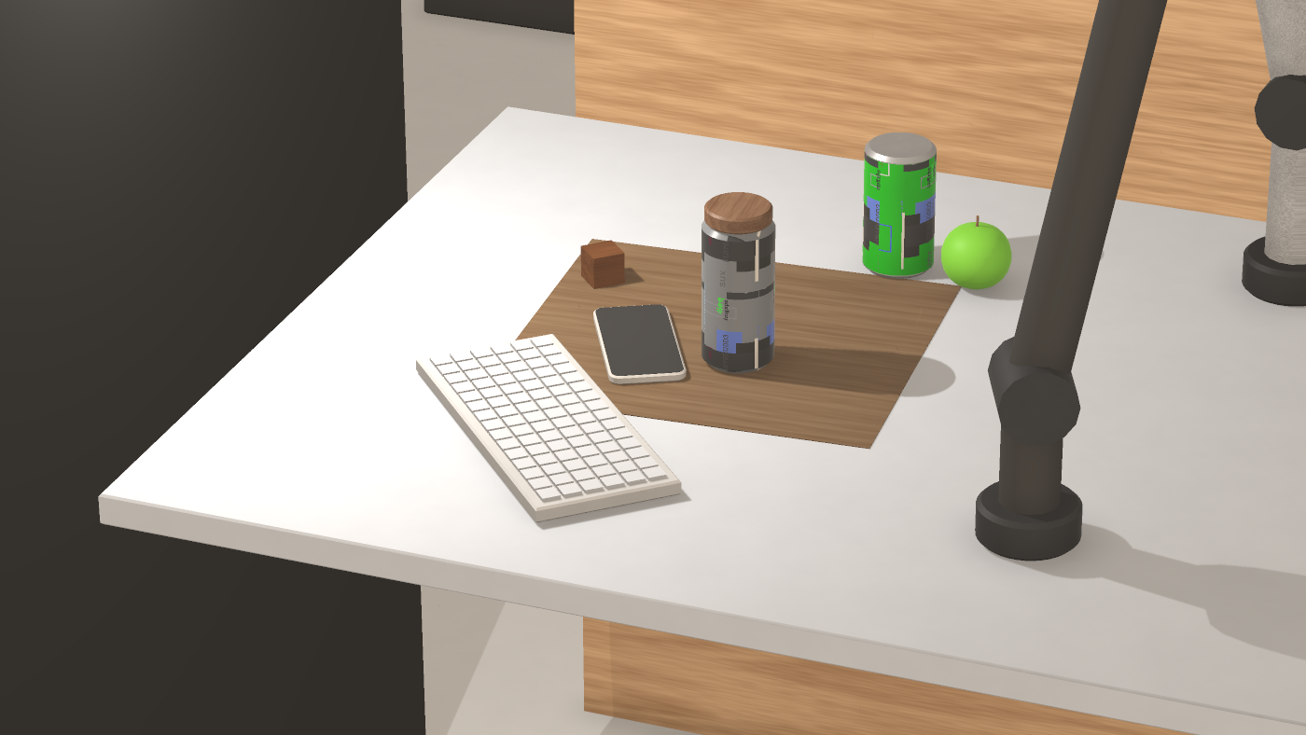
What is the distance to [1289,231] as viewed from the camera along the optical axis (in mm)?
3912

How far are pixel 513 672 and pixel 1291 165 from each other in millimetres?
1418

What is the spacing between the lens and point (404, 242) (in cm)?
406.0

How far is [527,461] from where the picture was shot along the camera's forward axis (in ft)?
11.912

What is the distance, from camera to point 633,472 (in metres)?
3.612

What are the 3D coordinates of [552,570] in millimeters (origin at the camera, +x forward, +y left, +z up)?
(3501, 81, -164)

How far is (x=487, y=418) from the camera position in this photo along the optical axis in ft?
12.141

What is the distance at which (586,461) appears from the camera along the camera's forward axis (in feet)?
11.910

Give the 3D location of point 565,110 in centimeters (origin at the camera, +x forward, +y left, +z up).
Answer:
(641.9, 13.0, 38.2)

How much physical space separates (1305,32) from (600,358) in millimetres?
690

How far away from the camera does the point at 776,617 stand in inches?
135.11

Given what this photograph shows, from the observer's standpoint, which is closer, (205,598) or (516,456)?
(516,456)

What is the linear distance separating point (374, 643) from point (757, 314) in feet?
3.055

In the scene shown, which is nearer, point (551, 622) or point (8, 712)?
point (8, 712)

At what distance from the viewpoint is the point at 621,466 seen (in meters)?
3.621

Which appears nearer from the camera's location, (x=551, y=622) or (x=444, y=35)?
(x=551, y=622)

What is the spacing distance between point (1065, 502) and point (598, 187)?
80.4 centimetres
